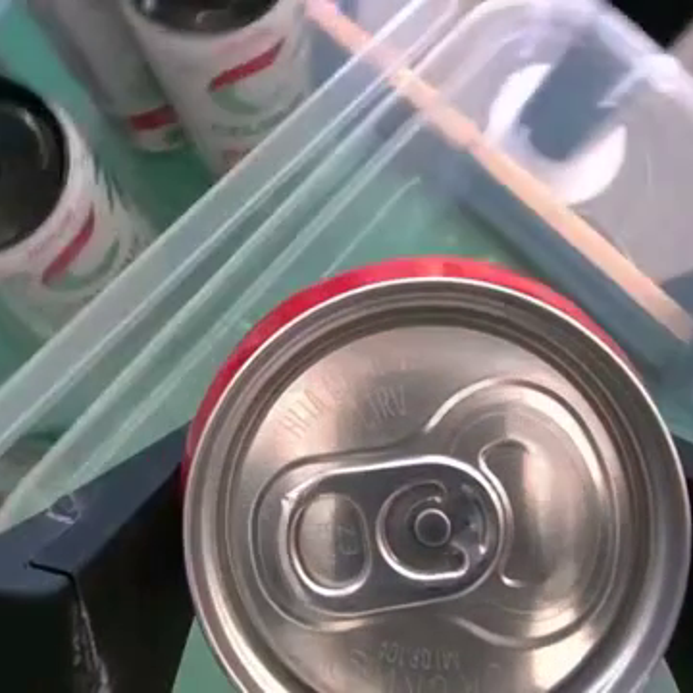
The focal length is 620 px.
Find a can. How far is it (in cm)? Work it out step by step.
Position in the image: (436, 530)
Opposite edges: (187, 475), (680, 475)
Size in the image = 680 - 187 = 493 px
Physical size ≈ 5.8 cm
Distance from the camera = focal length × physical size / size in the image = 620 × 5.8 / 493 = 7.3 cm
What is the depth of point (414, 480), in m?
0.075
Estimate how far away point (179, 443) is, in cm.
9.2
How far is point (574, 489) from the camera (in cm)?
7.6
